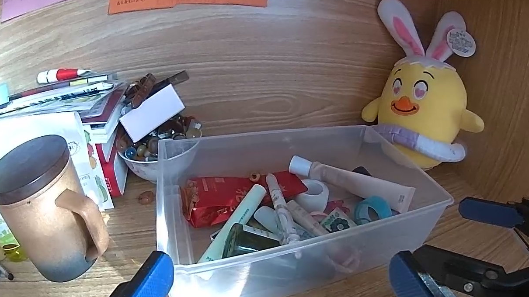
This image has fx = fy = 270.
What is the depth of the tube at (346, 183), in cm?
31.1
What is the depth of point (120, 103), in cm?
27.0
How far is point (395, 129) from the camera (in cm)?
34.7
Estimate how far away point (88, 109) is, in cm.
18.7
